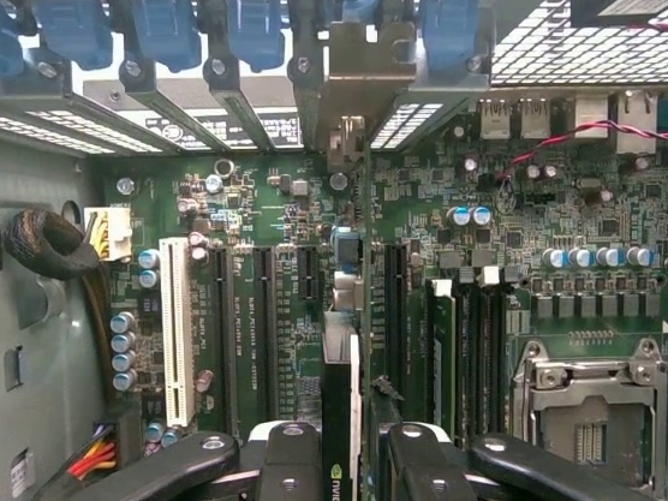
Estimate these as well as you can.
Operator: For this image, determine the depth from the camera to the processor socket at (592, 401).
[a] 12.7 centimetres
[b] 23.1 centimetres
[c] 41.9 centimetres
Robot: b
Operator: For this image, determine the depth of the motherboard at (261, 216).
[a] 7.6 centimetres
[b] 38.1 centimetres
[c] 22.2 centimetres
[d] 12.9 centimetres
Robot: c
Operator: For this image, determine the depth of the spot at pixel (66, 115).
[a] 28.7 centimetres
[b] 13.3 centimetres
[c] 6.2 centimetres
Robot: b
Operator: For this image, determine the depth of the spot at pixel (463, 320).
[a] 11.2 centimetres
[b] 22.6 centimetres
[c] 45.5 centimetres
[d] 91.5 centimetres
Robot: b
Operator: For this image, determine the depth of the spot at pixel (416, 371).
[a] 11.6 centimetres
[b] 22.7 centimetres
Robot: b
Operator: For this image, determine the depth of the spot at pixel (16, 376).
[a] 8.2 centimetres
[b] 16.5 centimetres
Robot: b
